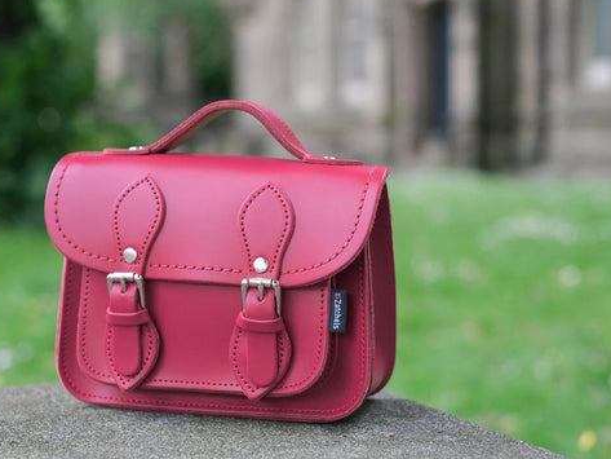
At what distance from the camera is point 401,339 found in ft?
18.3

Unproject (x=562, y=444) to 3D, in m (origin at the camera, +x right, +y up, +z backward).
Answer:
(1.02, -0.85, -4.14)

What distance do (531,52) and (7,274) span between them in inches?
349

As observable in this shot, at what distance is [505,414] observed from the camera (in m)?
4.47

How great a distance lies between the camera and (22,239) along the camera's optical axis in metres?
8.88

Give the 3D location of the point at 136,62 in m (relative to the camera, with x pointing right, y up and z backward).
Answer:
(-4.33, 4.26, -26.73)

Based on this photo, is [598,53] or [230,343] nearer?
[230,343]

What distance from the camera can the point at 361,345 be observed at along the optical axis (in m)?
1.78

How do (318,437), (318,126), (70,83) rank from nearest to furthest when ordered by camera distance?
(318,437) < (70,83) < (318,126)

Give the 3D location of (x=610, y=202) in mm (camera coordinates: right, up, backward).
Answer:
(2702, 240, -9267)

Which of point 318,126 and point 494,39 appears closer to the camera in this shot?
point 494,39

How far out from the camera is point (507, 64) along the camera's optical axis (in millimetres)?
14487

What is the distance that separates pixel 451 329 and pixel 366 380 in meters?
4.05

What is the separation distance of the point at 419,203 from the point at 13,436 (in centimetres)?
876

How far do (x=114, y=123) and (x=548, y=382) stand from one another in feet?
21.1

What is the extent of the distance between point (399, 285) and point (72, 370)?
4.91 m

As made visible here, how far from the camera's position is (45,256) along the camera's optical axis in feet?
26.4

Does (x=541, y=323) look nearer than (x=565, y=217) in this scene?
Yes

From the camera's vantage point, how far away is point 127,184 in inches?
73.6

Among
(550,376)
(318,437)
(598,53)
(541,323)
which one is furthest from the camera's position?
(598,53)

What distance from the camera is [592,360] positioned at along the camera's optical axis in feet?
16.6

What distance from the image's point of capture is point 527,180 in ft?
41.2

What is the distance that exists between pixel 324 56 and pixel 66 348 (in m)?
16.1
